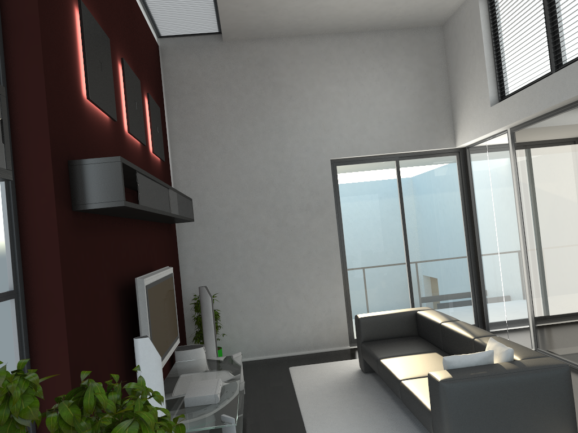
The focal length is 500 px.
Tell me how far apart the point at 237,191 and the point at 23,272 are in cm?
444

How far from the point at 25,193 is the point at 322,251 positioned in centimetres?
481

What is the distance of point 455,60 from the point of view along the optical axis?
22.9 ft

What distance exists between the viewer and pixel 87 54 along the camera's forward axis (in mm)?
3394

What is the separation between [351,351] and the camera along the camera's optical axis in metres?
6.87

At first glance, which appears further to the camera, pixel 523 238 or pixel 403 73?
pixel 403 73

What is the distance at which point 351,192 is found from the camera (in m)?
7.24

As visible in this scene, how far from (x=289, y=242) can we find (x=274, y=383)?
6.65 feet

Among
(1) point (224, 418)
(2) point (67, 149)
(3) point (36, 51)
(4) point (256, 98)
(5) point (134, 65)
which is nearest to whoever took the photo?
(3) point (36, 51)

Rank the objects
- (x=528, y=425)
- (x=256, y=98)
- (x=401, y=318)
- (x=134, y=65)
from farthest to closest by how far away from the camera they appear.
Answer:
(x=256, y=98)
(x=401, y=318)
(x=134, y=65)
(x=528, y=425)

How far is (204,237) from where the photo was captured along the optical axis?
696cm

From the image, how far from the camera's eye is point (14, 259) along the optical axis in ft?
8.64

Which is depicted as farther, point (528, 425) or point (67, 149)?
point (528, 425)

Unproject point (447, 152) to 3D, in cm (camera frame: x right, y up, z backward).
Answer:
(234, 94, -737)

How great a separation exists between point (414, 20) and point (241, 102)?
2687 mm

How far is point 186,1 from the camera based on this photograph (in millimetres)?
6013

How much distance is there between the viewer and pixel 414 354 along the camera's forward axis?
16.3ft

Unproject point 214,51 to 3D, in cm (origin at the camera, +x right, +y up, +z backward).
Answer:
(-106, 234, -707)

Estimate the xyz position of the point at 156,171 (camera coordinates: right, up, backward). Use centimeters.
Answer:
(-155, 52, -584)

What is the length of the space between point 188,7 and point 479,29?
3625 millimetres

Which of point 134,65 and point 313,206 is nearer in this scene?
point 134,65

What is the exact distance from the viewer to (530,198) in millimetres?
5744

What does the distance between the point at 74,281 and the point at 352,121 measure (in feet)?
16.8
